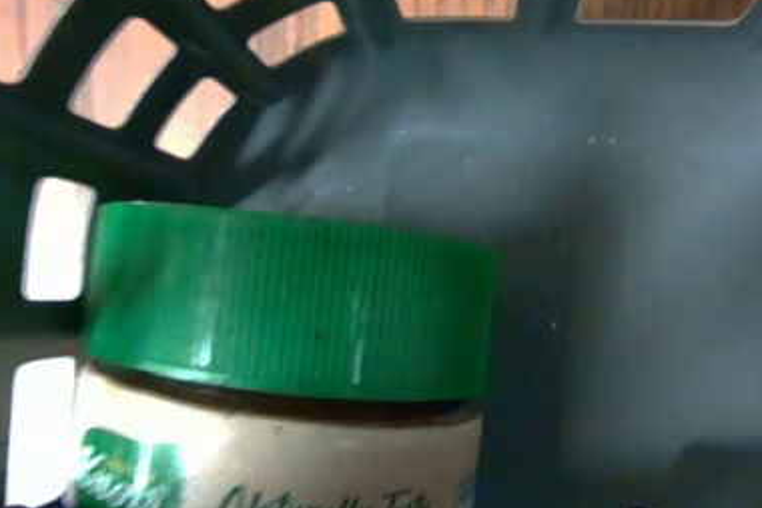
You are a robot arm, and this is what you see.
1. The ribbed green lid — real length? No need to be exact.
60 mm
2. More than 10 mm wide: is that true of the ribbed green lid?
yes
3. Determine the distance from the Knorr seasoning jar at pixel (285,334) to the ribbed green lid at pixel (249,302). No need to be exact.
6 mm
